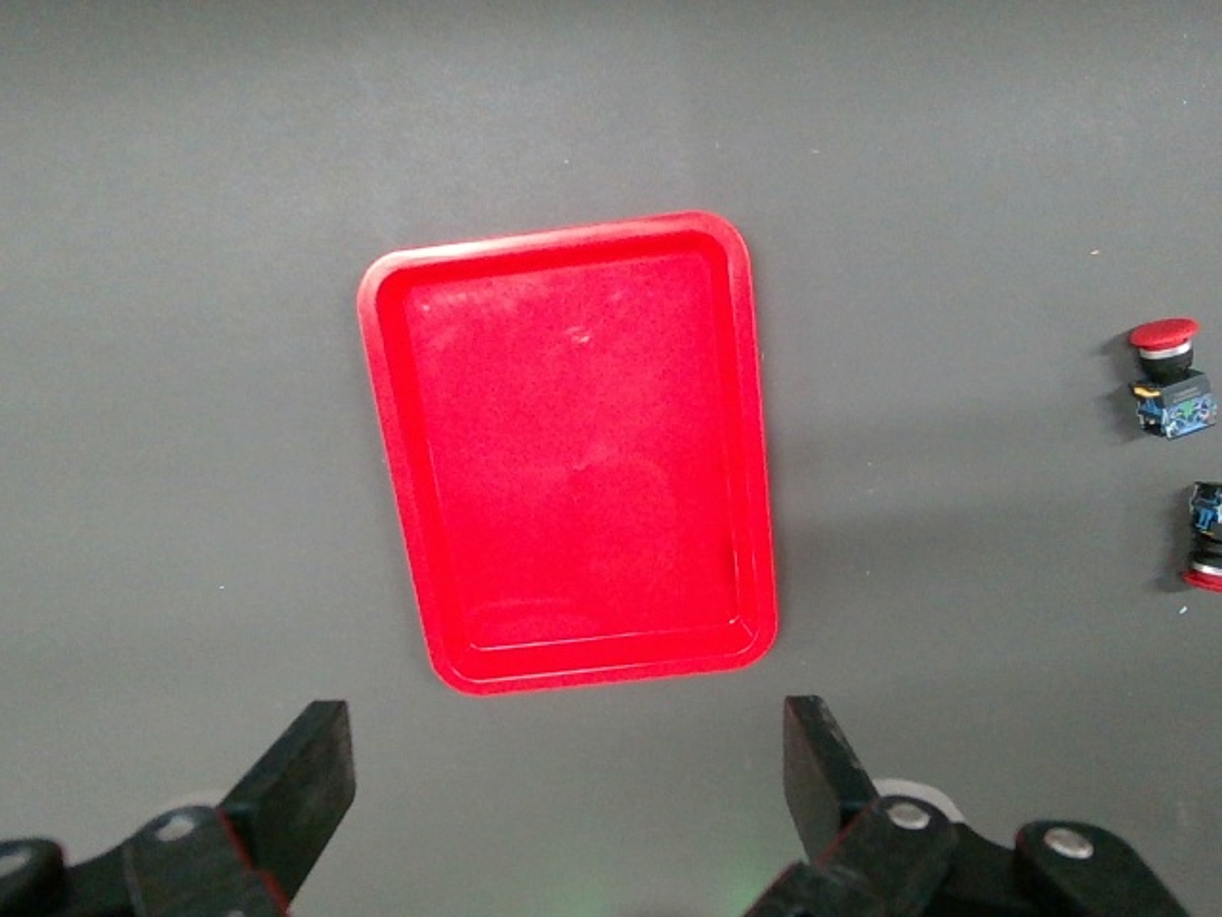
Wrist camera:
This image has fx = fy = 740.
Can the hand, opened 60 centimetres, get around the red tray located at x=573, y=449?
yes
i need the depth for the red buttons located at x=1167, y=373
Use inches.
20
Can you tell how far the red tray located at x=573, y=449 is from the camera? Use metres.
0.55
